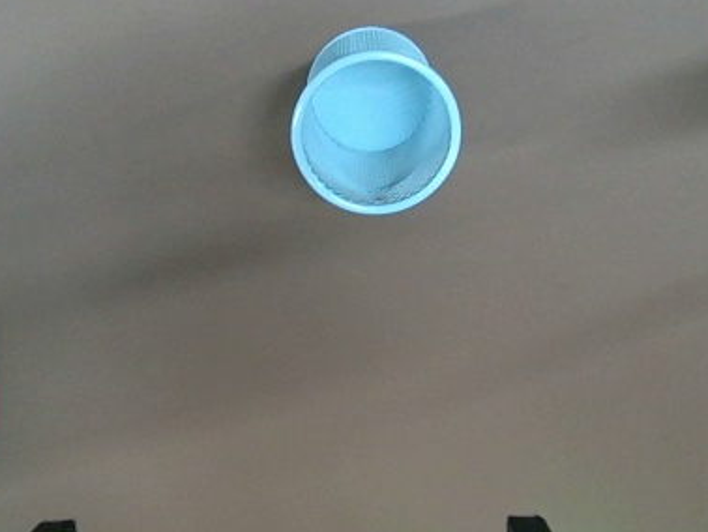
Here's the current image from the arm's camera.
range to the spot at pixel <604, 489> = 0.616 m
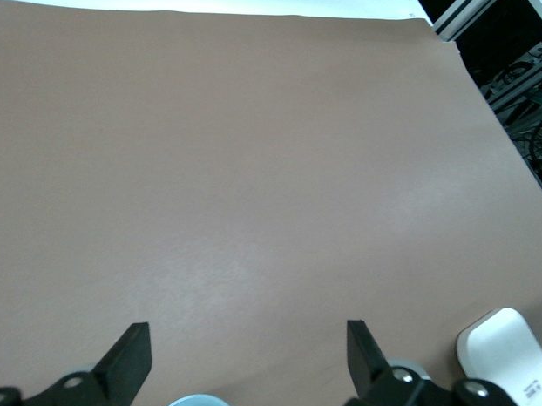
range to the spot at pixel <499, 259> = 0.472 m
